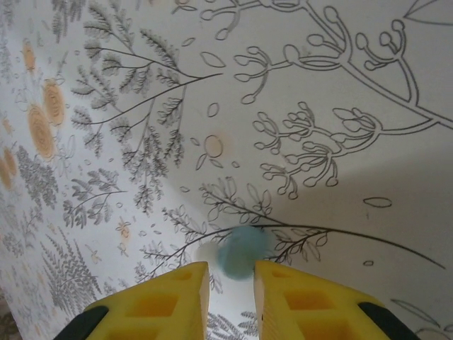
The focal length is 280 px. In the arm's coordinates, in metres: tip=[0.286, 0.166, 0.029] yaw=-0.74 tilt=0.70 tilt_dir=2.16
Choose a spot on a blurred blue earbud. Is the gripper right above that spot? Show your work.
Blurred blue earbud: pixel (241, 249)
Going straight down, the gripper lands at: (259, 253)
Offset right in the picture ≈ -0.008 m
Offset up in the picture ≈ -0.002 m
Picture right, in the arm's axes = (cos(yaw), sin(yaw)) = (cos(-0.74), sin(-0.74)) = (0.738, -0.674)
Picture up, in the arm's axes = (-sin(yaw), cos(yaw)) = (0.674, 0.738)
Move = offset right * picture right + offset up * picture up = -0.008 * (0.738, -0.674) + (-0.002) * (0.674, 0.738) = (-0.007, 0.004) m
New position = tip + move = (0.286, 0.166) + (-0.007, 0.004) = (0.279, 0.170) m
Distance to move = sqrt((-0.007)^2 + 0.004^2) = 0.008 m
Lined up (within 0.02 m)? 0.008 < 0.02, so yes
